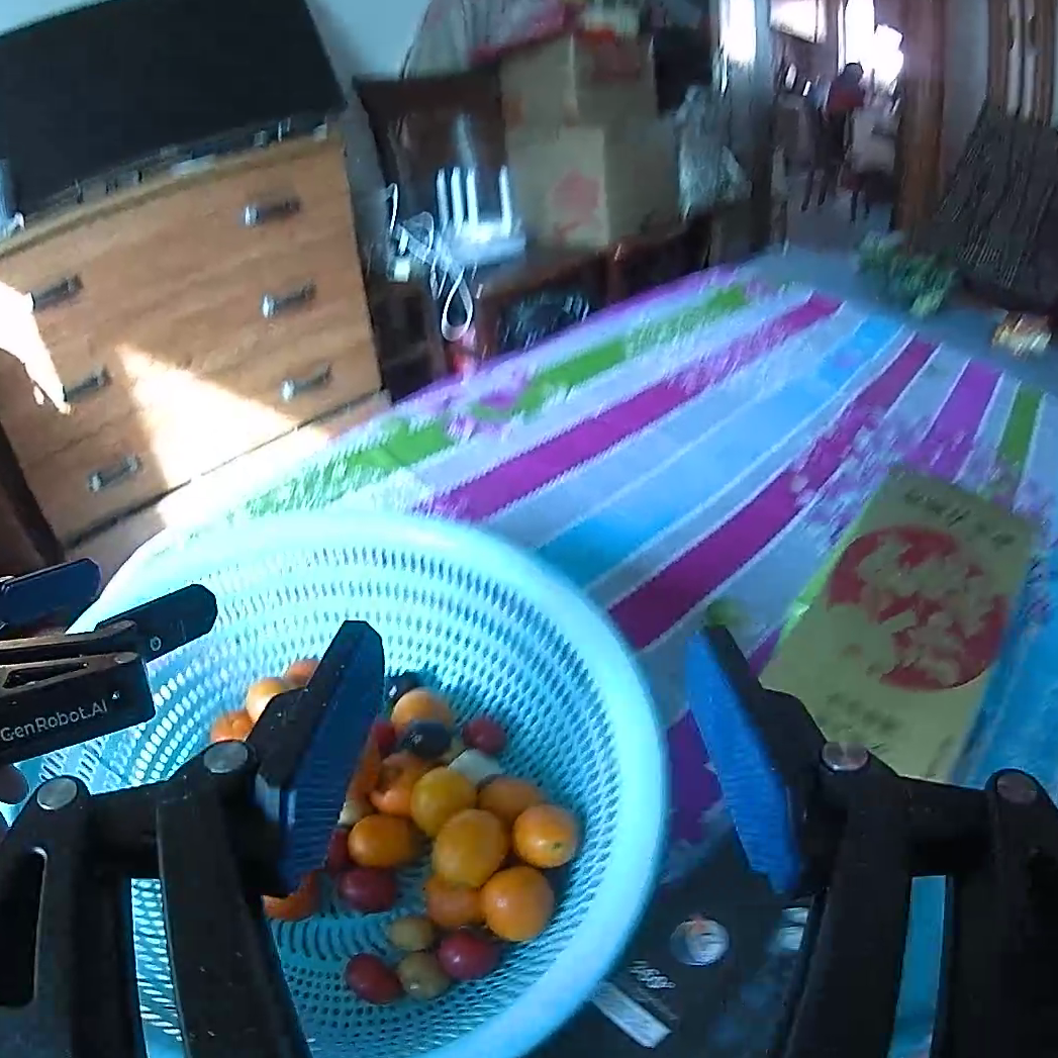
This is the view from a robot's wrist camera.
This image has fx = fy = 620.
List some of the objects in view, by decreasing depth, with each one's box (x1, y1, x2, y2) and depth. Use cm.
- cardboard box: [507, 121, 679, 247]; 149.7 cm
- cardboard box: [500, 34, 657, 134]; 136.7 cm
- orange fruit: [391, 686, 456, 730]; 35.7 cm
- red fruit: [461, 715, 507, 756]; 34.9 cm
- orange fruit: [369, 753, 429, 817]; 31.2 cm
- orange fruit: [478, 776, 545, 826]; 29.4 cm
- orange fruit: [410, 766, 477, 837]; 28.8 cm
- orange fruit: [348, 814, 416, 869]; 28.1 cm
- red fruit: [336, 867, 398, 913]; 26.2 cm
- orange fruit: [512, 803, 579, 869]; 26.0 cm
- orange fruit: [432, 808, 509, 887]; 25.6 cm
- orange fruit: [423, 874, 483, 930]; 25.2 cm
- orange fruit: [481, 866, 555, 942]; 23.9 cm
- red fruit: [438, 930, 499, 981]; 23.3 cm
- red fruit: [345, 953, 403, 1004]; 22.3 cm

